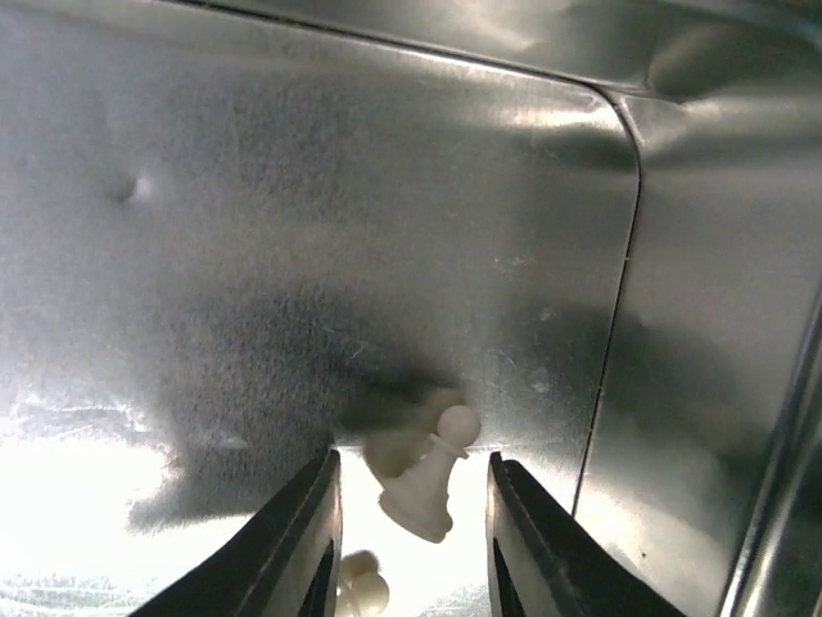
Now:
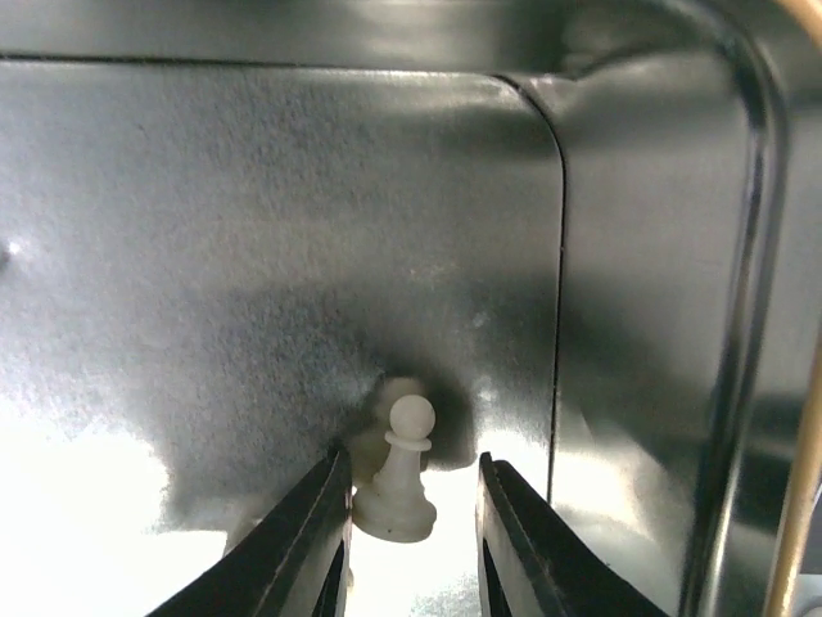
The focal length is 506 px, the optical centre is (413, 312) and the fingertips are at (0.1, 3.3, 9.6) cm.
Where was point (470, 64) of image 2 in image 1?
[562, 70]
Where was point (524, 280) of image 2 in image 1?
[580, 293]
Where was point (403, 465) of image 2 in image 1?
[438, 465]
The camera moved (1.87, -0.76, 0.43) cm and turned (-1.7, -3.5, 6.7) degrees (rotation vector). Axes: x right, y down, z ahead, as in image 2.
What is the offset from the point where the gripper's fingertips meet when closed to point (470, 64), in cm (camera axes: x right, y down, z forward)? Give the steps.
In image 1: (562, 70)
Lens distortion: small
Without the rotation = (562, 70) rotated by (1.7, 3.5, -6.7) degrees = (567, 28)
Disparity in x = 567 - 470 = 97 px
Pixels from centre = 567 - 413 = 154 px
Depth = (focal length * move right - pixels from centre * move ahead) / disparity = (506 * 1.87 - 154 * 0.43) / 97 = (946.22 - 66.22) / 97 = 880 / 97 = 9.1 cm
Right of the camera = (x - centre x) * depth / focal length = (470 - 413) * 9.1 / 506 = 1.0 cm
Down from the camera = (y - centre y) * depth / focal length = (64 - 312) * 9.1 / 506 = -4.5 cm
From the fingertips = (right, down, depth) - fingertips = (1.0, -4.5, 9.1) - (0.1, 3.3, 9.6) = (0.9, -7.8, -0.5) cm
Between the fingers? no
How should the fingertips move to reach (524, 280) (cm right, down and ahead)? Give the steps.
In image 1: (580, 293)
Lens distortion: small
Without the rotation = (580, 293) rotated by (1.7, 3.5, -6.7) degrees = (611, 256)
Disparity in x = 611 - 524 = 87 px
Pixels from centre = 611 - 413 = 198 px
Depth = (focal length * move right - pixels from centre * move ahead) / disparity = (506 * 1.87 - 198 * 0.43) / 87 = (946.22 - 85.14) / 87 = 861.08 / 87 = 9.9 cm
Right of the camera = (x - centre x) * depth / focal length = (524 - 413) * 9.9 / 506 = 2.2 cm
Down from the camera = (y - centre y) * depth / focal length = (280 - 312) * 9.9 / 506 = -0.6 cm
From the fingertips = (right, down, depth) - fingertips = (2.2, -0.6, 9.9) - (0.1, 3.3, 9.6) = (2.1, -3.9, 0.3) cm
Between the fingers? no
